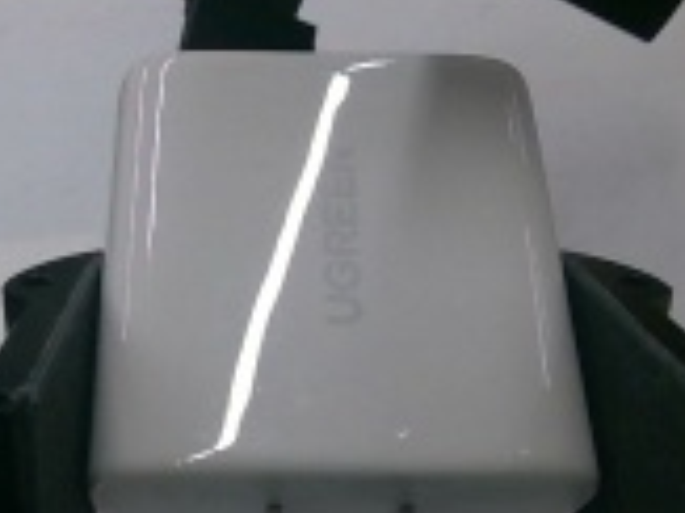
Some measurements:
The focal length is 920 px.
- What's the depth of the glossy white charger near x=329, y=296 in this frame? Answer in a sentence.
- I'd estimate 8.3 centimeters.
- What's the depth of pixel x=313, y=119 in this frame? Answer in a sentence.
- I'd estimate 9.1 centimeters.
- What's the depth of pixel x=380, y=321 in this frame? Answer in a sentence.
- I'd estimate 8.2 centimeters.
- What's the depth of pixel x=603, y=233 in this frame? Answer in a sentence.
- I'd estimate 28.7 centimeters.
